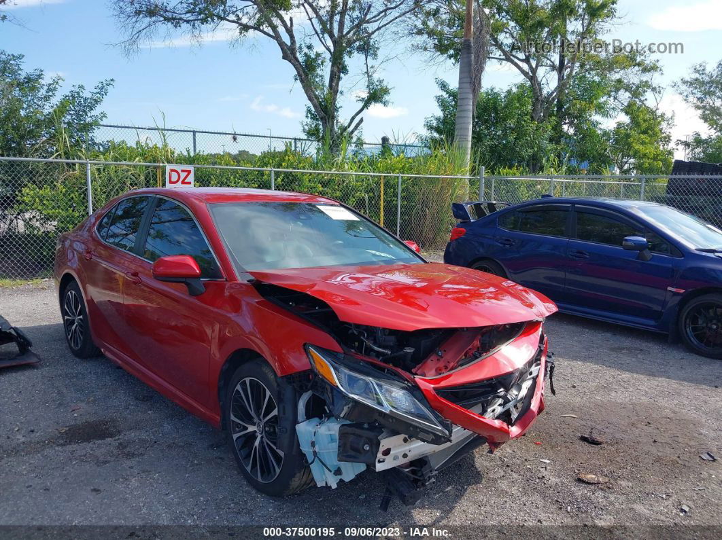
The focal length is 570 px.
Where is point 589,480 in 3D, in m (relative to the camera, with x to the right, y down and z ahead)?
(1.33, 1.22, 3.29)

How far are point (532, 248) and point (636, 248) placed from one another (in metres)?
1.38

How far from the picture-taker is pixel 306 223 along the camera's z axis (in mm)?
4133

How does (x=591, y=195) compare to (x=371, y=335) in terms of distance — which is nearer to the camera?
(x=371, y=335)

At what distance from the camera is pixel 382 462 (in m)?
2.52

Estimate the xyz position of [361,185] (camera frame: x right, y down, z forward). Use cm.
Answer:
(1, -185, 1237)

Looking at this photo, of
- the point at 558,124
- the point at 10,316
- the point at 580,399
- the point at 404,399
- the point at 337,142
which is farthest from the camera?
the point at 558,124

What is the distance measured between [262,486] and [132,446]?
3.68 feet

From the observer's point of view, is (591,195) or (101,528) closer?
(101,528)

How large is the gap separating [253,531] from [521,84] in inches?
1139

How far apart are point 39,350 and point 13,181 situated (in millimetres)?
5263

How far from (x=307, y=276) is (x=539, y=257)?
475cm

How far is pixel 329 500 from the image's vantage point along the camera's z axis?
3.02 meters

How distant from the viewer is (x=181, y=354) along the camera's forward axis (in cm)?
362

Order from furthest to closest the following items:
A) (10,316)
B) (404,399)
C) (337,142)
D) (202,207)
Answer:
1. (337,142)
2. (10,316)
3. (202,207)
4. (404,399)

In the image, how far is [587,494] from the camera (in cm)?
315

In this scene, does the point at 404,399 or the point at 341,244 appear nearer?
the point at 404,399

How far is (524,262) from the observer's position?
24.2 feet

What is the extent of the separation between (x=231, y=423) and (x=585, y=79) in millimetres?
31192

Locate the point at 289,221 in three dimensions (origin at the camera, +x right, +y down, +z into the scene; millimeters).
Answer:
(-507, -349, 4055)

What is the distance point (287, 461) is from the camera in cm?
280

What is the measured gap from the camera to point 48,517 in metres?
2.82

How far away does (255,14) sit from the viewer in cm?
2039
